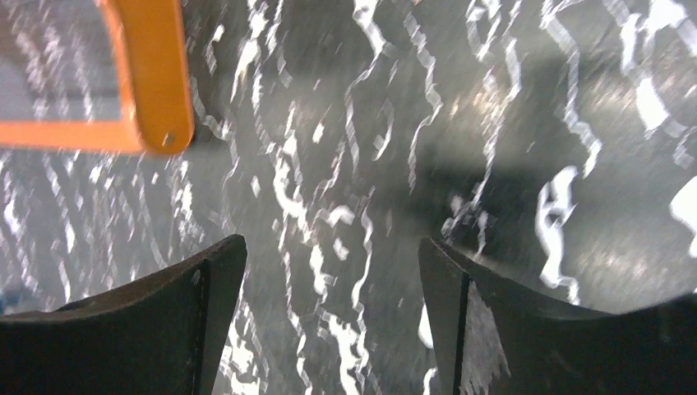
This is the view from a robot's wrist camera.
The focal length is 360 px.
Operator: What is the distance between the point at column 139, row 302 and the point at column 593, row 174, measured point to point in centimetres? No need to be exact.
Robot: 16 cm.
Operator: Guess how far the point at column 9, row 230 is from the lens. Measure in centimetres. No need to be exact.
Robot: 43 cm.
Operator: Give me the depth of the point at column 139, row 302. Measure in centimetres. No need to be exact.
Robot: 8 cm.
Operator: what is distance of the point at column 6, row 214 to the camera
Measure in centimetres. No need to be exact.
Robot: 42 cm.
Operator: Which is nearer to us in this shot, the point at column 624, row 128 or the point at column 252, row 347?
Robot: The point at column 624, row 128.
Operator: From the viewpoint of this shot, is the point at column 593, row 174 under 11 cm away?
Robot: No.
